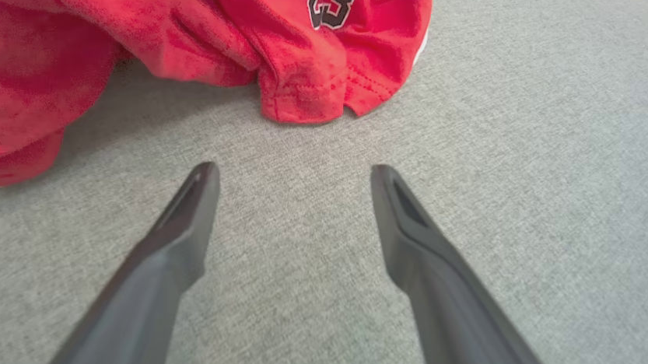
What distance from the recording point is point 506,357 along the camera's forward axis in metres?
0.064

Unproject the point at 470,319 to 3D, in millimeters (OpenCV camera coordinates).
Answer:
(24, 23, 70)

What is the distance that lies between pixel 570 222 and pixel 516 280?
0.052 meters

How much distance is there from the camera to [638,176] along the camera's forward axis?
22.6 centimetres

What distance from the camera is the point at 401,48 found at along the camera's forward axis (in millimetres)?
172

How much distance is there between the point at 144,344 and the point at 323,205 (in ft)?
0.291

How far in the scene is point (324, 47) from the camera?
0.492 ft

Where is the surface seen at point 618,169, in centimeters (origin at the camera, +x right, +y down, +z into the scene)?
(15.9, -0.7, 22.3)

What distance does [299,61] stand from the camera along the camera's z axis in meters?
0.142

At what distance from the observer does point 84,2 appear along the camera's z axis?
0.079 meters

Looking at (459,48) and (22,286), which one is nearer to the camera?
(22,286)

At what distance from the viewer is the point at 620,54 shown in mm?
313

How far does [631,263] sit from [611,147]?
0.076 meters

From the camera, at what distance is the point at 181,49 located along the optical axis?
118 mm

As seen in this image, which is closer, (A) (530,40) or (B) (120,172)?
(B) (120,172)

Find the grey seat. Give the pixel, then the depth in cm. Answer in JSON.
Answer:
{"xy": [561, 176], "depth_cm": 20.3}

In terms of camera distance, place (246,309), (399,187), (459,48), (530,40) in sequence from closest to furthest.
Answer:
(399,187) < (246,309) < (459,48) < (530,40)

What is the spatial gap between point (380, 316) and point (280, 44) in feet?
0.330
